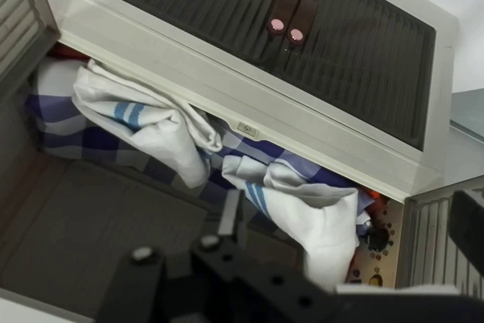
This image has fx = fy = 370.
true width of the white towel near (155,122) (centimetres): 5.4
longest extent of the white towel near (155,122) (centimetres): 15.8
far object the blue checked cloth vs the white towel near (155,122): blue checked cloth
